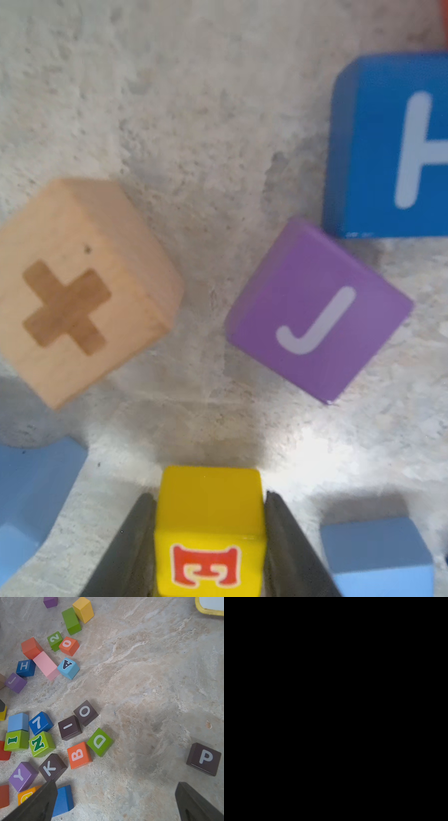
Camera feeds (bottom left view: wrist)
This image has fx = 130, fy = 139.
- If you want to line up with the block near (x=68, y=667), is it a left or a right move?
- left
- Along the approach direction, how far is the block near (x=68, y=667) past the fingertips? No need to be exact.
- approx. 19 cm
